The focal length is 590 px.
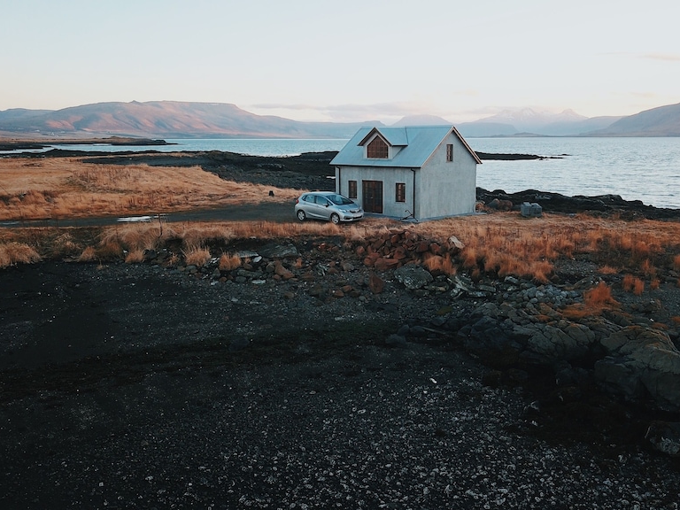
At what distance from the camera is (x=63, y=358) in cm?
1479

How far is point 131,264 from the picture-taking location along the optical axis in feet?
76.3

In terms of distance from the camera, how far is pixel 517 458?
9883 mm

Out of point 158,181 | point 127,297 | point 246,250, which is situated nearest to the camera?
point 127,297

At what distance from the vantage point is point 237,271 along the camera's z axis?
70.0 ft

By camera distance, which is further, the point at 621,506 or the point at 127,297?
the point at 127,297

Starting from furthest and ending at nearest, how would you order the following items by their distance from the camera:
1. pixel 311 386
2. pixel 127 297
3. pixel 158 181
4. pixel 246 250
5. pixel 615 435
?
pixel 158 181 → pixel 246 250 → pixel 127 297 → pixel 311 386 → pixel 615 435

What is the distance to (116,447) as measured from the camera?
10.6m

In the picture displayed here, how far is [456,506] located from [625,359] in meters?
6.08

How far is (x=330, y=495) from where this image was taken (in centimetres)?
901

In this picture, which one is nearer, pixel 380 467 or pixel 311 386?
pixel 380 467

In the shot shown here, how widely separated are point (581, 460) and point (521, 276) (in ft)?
36.5

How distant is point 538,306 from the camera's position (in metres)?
17.2

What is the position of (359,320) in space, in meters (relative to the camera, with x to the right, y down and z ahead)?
(0.59, 1.92, 17.01)

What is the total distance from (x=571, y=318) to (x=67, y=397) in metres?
12.5

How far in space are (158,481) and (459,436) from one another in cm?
521

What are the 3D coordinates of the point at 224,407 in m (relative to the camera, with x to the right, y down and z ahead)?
(-2.32, 3.08, 11.98)

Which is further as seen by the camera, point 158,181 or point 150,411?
point 158,181

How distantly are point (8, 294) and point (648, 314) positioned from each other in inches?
792

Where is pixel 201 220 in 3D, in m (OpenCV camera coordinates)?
(-7.40, -1.83, 31.89)

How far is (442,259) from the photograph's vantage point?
2117cm

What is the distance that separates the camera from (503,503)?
8741 millimetres

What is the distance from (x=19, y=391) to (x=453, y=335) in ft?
33.6
